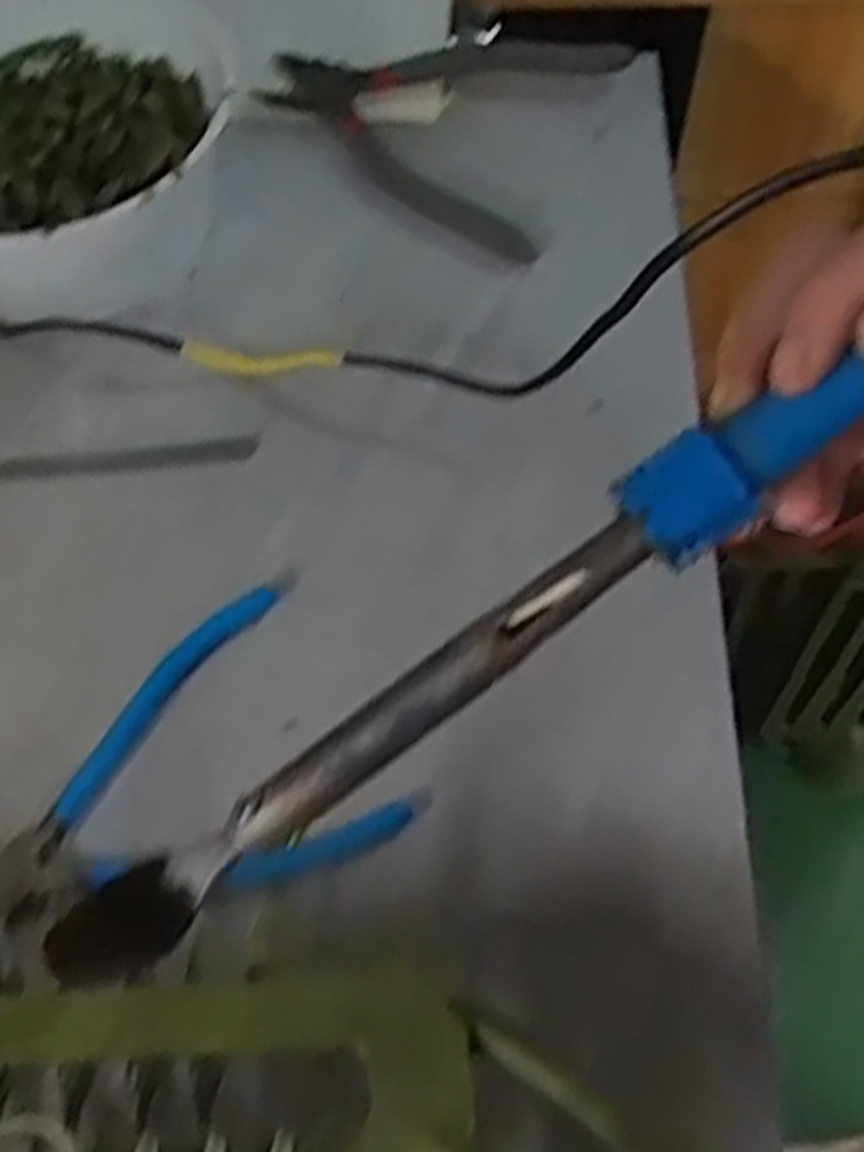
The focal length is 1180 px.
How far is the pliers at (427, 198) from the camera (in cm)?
57.6
